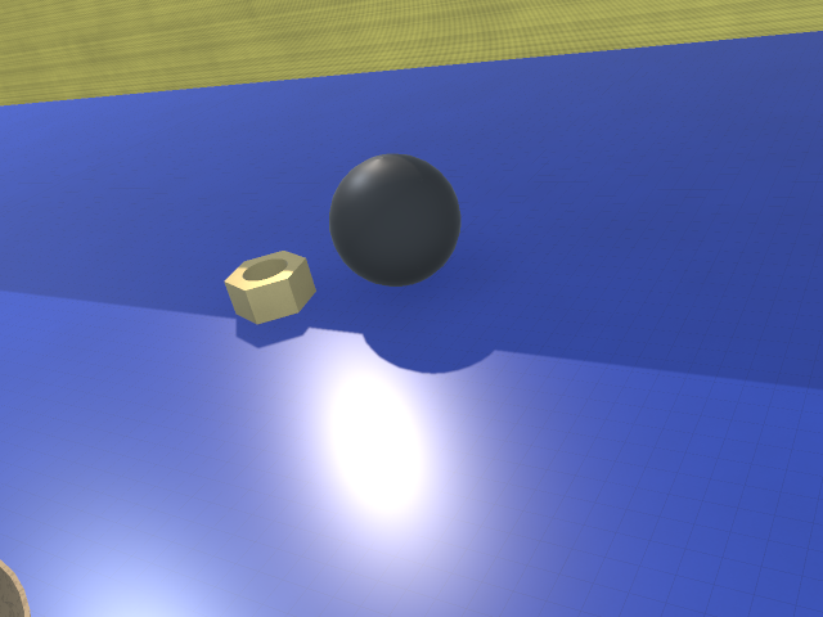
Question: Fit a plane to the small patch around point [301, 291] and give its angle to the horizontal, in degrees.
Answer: 90

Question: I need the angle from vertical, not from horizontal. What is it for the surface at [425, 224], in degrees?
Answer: 12

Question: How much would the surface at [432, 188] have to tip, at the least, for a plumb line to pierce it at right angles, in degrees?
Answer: 56

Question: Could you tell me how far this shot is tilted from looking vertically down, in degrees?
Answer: 62

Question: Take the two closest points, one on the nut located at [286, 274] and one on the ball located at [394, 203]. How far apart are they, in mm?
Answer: 20

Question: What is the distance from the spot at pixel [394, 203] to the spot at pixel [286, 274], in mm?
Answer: 74

